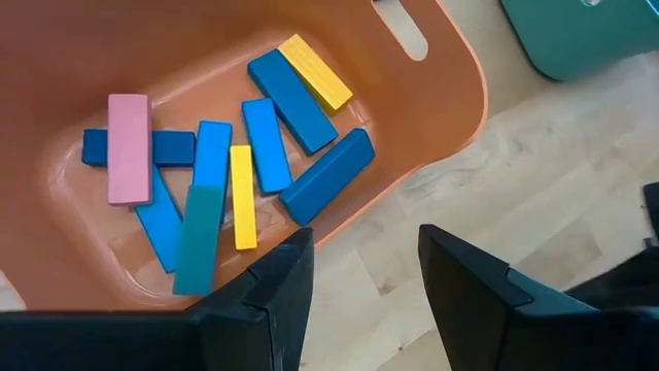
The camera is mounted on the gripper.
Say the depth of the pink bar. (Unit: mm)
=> about 223 mm
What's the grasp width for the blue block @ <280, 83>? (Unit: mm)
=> about 32 mm
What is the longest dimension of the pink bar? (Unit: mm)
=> about 75 mm
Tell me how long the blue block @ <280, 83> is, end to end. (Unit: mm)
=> about 90 mm
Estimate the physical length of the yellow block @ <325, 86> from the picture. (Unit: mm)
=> about 72 mm
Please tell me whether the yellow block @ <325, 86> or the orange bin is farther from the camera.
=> the yellow block
